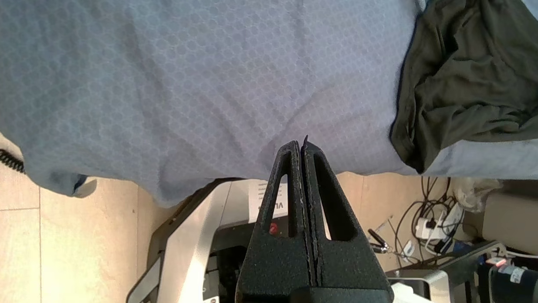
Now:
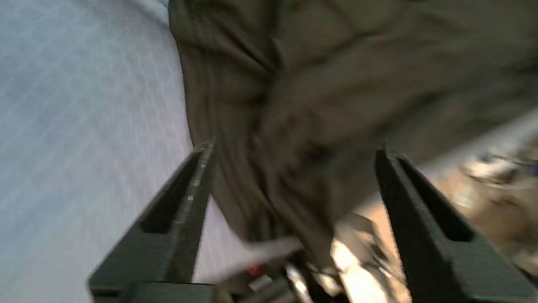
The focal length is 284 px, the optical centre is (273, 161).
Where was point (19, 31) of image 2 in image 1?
out of view
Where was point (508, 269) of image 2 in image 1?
on the gripper
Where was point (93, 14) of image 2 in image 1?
out of view
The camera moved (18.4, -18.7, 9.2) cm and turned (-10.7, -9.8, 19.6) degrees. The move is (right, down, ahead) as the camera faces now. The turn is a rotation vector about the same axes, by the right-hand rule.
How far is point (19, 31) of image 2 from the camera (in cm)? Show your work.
In image 1: out of view, so can't triangulate
Depth by eye ~ 13.7 cm
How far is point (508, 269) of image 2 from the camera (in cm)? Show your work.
In image 1: it moves with the camera, so can't triangulate
Depth by eye ~ 6.5 cm
